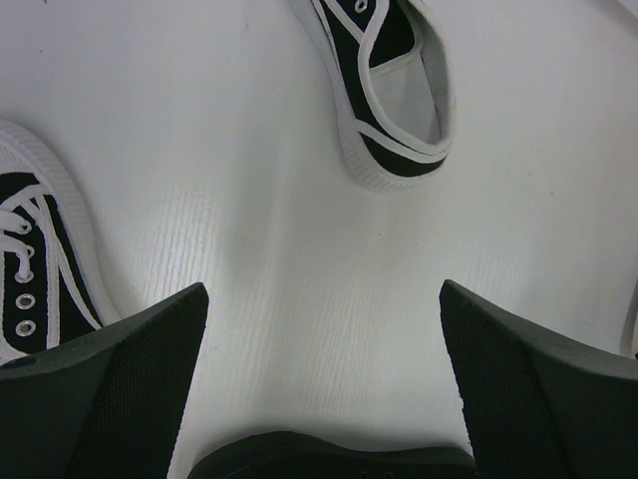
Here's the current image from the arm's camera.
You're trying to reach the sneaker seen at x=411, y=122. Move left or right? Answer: right
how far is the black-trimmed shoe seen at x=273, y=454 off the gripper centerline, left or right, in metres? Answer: left 0.04 metres
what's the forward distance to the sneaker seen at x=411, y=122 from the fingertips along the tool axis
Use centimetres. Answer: 19 centimetres
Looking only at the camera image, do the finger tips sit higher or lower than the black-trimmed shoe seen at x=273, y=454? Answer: higher
